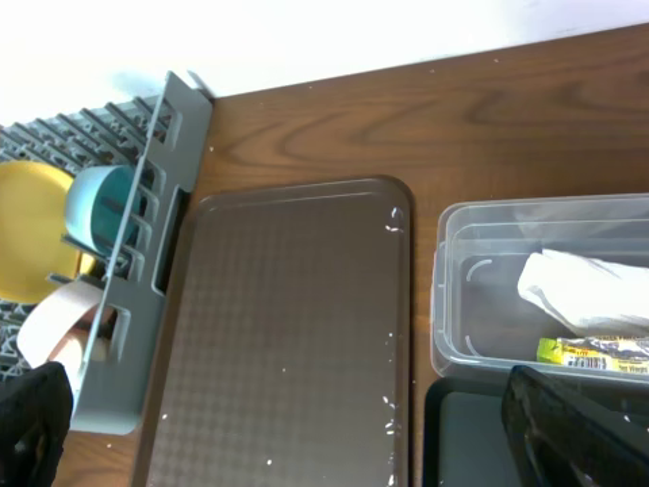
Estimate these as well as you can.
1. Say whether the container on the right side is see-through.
Yes, the container on the right is made of clear plastic.
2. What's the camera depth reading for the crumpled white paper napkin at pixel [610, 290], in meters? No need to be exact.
0.39 metres
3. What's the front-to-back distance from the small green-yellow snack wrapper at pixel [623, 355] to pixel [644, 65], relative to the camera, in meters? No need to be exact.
0.12 metres
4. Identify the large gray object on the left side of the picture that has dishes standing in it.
It is a gray dish rack.
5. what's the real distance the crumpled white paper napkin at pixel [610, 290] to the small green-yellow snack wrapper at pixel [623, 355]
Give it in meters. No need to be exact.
0.06 metres
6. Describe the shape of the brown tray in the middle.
Rectangular with rounded corners
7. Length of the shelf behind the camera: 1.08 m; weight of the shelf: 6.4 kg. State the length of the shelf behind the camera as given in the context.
1.08 m
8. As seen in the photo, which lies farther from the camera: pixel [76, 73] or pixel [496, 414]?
Pixel [76, 73]
